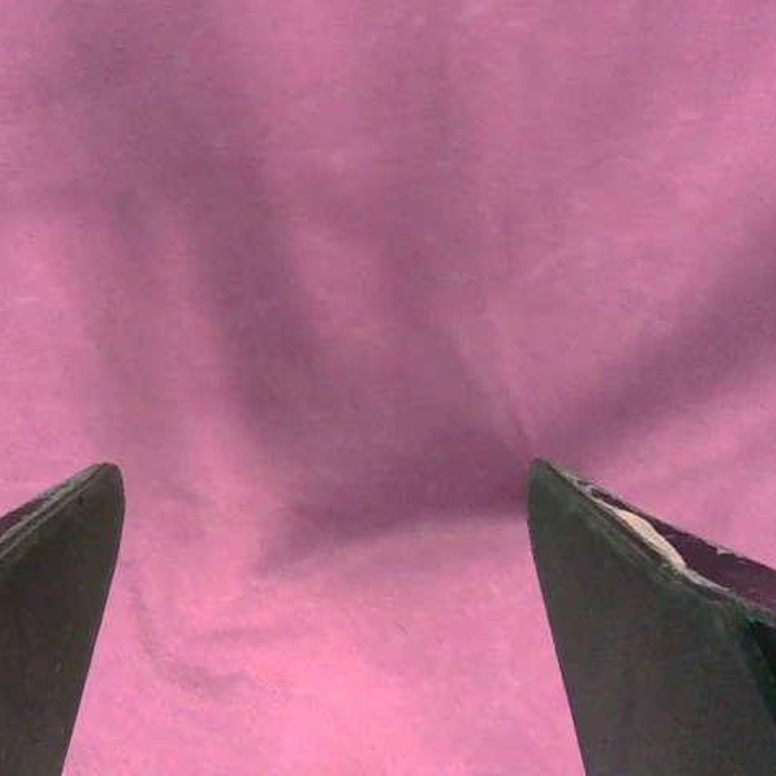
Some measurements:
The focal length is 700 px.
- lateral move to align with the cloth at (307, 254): Left by 3mm.
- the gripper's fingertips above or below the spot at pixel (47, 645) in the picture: Above.
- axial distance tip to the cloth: 34mm.
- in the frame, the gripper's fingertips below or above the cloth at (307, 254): Below.
